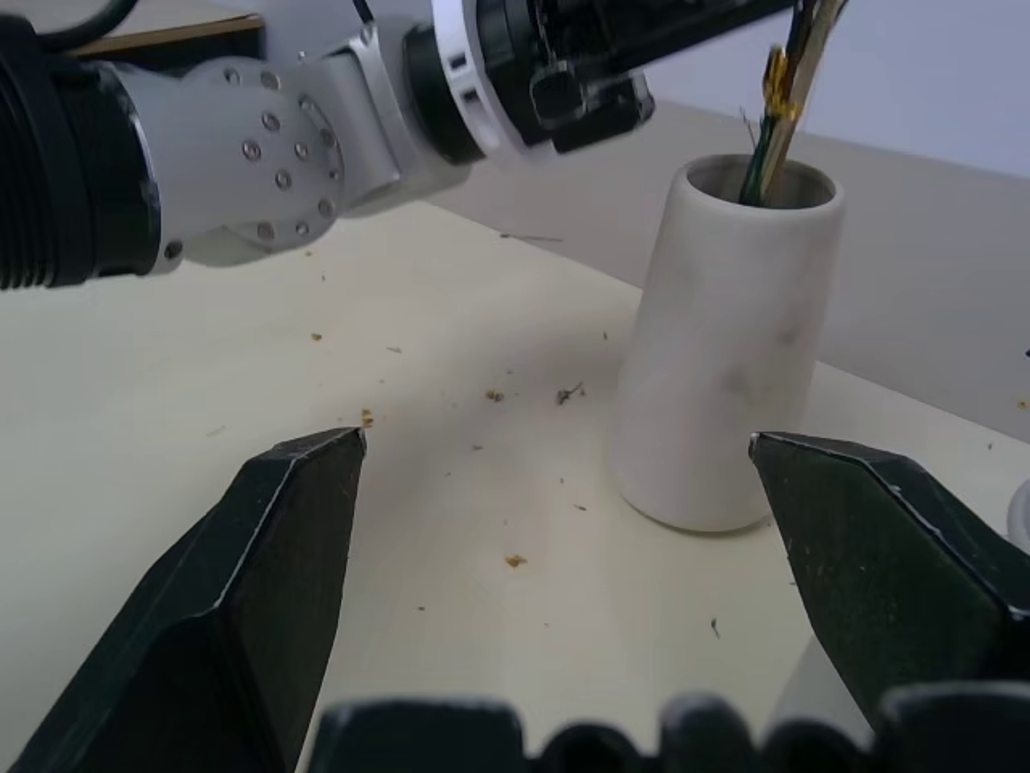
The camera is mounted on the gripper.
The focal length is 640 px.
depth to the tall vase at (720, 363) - 22cm
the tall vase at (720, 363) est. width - 7cm
